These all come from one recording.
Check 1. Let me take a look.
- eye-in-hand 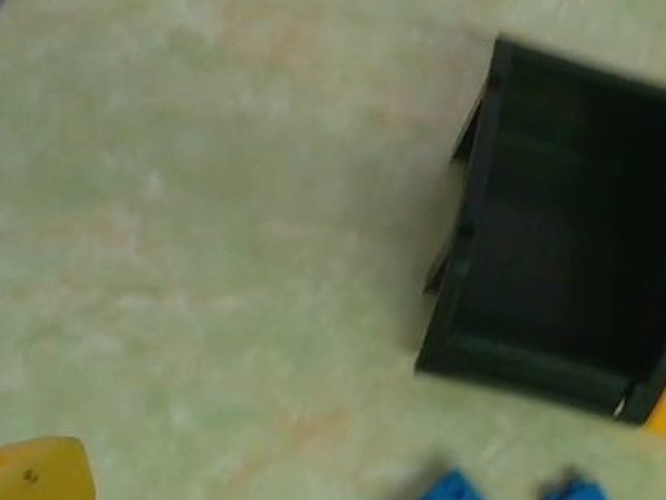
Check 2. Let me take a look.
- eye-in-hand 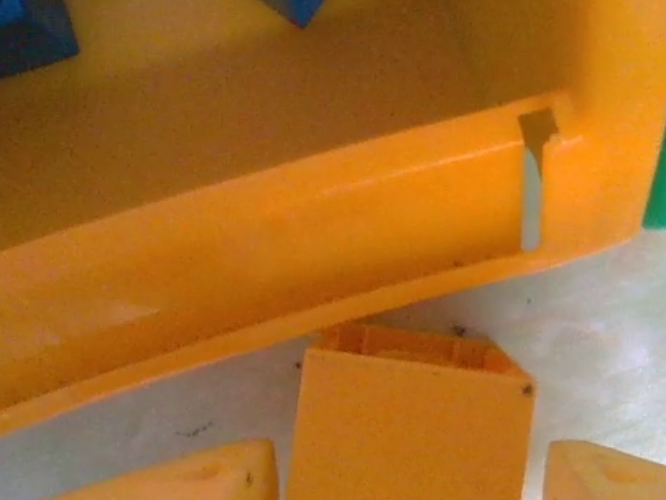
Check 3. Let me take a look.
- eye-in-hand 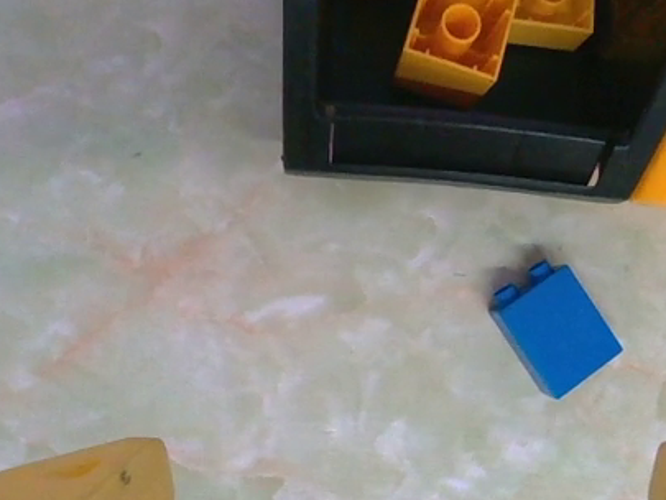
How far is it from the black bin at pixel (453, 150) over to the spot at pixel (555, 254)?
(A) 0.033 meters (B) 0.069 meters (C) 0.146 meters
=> B
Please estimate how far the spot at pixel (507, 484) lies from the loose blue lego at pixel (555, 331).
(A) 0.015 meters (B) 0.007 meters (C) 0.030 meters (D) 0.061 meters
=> D
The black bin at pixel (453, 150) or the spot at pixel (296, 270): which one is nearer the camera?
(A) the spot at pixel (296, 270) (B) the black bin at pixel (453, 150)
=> B
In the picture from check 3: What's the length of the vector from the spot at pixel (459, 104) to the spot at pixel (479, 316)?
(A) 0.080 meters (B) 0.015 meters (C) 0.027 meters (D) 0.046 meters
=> A
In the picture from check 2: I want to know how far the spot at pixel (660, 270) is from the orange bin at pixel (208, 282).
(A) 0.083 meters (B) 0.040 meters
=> A
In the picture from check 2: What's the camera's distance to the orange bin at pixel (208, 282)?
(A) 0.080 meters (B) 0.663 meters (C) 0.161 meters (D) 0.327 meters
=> A
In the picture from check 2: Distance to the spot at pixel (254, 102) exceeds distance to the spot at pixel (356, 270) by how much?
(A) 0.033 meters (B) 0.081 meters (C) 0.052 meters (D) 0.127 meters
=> A
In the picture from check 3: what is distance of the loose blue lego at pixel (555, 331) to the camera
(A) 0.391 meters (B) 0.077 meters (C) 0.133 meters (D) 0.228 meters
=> D
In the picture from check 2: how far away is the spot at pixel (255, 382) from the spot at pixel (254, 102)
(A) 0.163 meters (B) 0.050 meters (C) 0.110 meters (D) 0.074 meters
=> B
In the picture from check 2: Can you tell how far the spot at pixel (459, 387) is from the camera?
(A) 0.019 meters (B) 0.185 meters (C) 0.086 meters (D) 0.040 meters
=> C
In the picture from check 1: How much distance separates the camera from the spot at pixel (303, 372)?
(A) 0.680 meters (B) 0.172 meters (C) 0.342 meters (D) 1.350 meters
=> C
